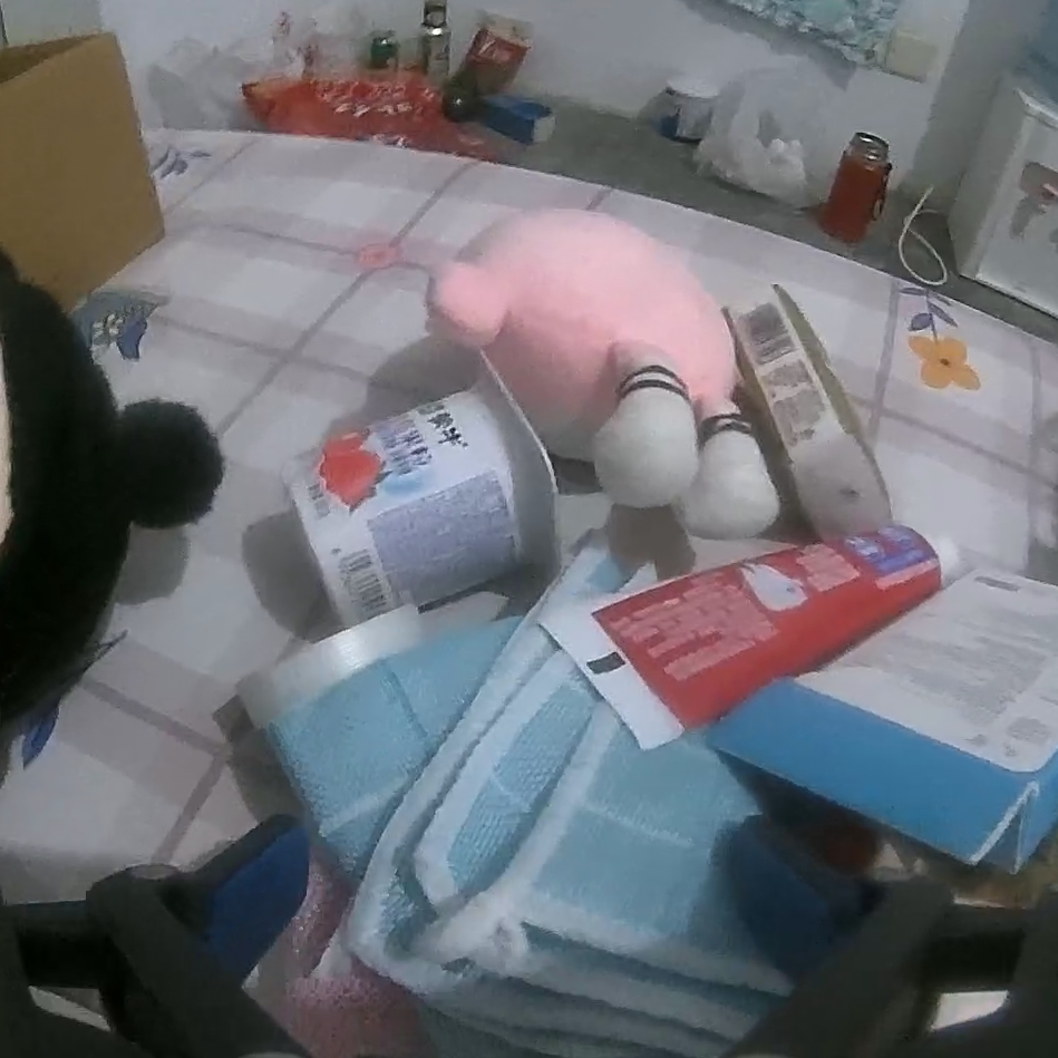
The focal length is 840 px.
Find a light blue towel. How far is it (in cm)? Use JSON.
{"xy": [545, 887], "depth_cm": 13.3}
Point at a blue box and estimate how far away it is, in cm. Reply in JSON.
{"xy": [960, 726], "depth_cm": 16.2}
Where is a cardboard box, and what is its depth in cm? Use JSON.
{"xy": [12, 147], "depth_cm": 25.3}
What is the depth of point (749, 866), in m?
0.126
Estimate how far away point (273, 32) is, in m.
1.181
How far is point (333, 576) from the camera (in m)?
0.199
